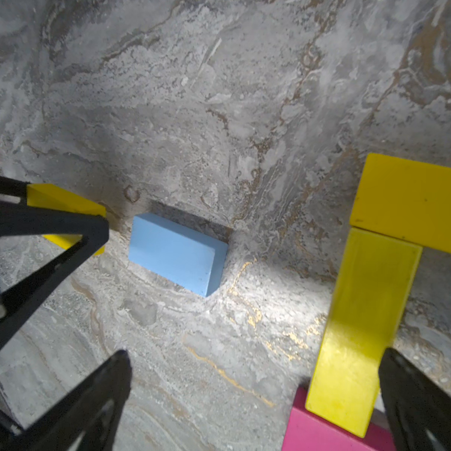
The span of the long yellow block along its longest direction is 8.9 centimeters.
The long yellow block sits 11.5 centimeters from the camera.
